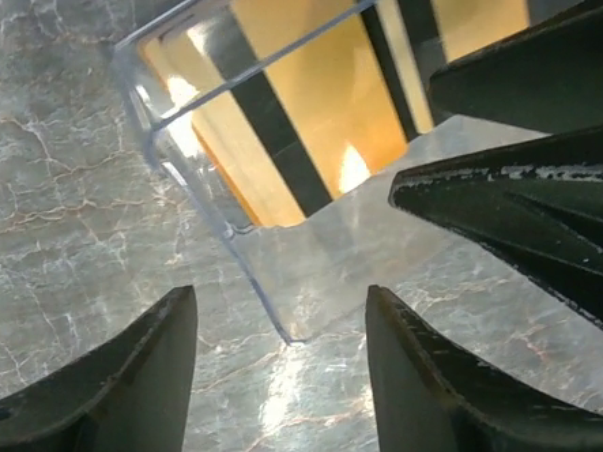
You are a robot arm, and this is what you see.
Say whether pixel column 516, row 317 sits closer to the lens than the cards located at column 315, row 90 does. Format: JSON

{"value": false}

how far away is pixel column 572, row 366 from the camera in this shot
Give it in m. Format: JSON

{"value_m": 0.427}

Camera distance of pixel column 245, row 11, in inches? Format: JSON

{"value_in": 7.0}

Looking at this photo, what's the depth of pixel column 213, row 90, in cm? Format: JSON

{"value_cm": 18.7}

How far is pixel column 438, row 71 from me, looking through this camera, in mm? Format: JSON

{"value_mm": 193}

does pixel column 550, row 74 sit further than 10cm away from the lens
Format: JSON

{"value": true}

